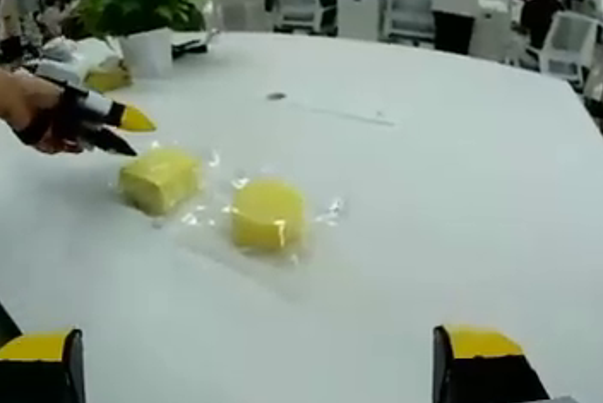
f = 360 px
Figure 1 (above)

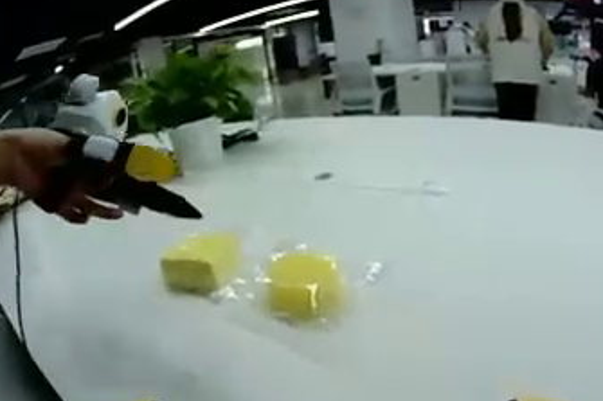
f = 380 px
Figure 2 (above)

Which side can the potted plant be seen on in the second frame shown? left
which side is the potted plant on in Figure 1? left
